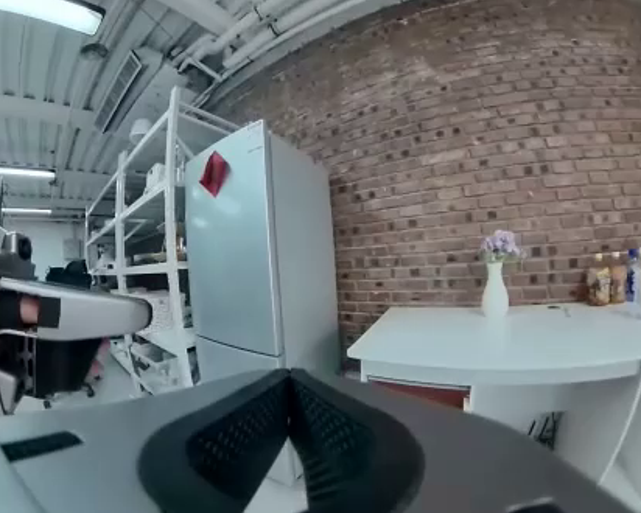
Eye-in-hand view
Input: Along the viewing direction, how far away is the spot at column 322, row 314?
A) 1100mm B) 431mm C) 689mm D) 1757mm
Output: A) 1100mm
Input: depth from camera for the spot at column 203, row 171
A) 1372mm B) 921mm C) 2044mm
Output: B) 921mm
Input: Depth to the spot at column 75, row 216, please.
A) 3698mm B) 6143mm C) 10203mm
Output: A) 3698mm
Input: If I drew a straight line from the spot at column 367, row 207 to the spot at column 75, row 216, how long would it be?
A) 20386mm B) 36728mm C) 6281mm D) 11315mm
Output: C) 6281mm
